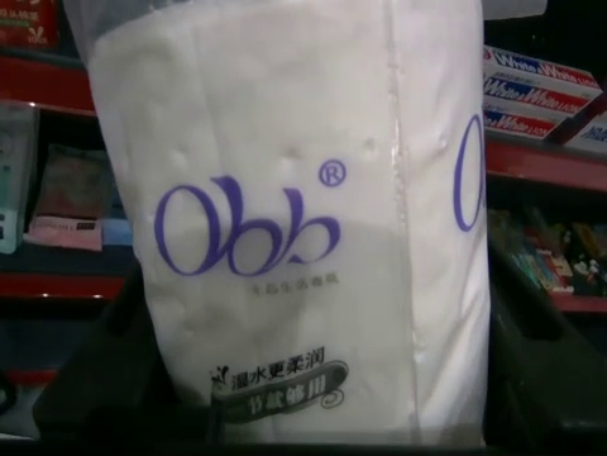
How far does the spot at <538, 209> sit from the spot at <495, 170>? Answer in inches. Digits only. 28.5
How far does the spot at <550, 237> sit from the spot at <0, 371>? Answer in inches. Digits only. 52.7
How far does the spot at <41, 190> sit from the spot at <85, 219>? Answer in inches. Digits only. 3.7
